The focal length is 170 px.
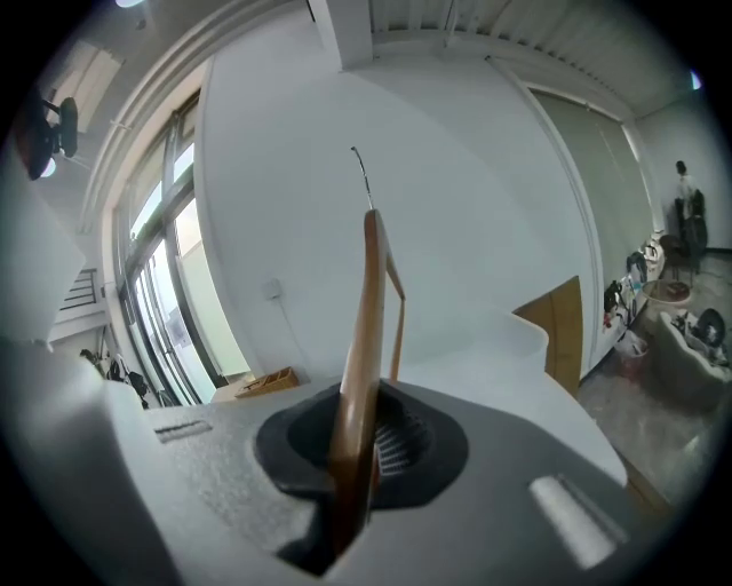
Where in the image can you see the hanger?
(368, 309)

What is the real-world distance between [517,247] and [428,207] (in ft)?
1.700

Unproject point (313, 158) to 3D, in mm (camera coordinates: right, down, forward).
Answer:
(-262, -676, 723)

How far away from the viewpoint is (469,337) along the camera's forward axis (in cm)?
73.2

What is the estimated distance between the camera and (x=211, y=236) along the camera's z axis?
2.648ft

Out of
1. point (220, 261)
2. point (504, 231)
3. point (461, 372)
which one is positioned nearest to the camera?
point (461, 372)

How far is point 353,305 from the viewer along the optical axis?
788 mm

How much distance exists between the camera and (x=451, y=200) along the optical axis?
0.702 metres

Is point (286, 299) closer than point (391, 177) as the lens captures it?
No

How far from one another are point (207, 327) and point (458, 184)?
2240 millimetres

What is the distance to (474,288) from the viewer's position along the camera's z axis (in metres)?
0.732

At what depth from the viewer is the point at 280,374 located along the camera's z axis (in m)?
0.806

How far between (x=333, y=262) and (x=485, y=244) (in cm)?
72.9

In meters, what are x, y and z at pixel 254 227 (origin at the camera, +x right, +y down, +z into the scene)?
(-0.591, -0.346, 0.791)

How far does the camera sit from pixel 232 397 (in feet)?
2.395

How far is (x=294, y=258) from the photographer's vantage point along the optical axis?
2.596 ft

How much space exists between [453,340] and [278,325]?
87.5cm

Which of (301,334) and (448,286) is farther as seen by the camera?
(301,334)
